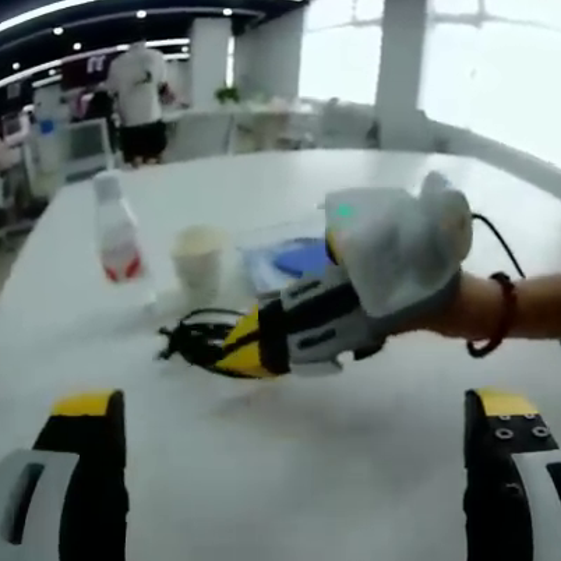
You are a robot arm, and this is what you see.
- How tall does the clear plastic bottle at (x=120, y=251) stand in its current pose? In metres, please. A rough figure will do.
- 0.16 m
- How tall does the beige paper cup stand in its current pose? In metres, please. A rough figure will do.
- 0.08 m
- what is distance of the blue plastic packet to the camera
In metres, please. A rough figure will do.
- 0.43 m
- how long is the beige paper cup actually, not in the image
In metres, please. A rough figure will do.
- 0.09 m
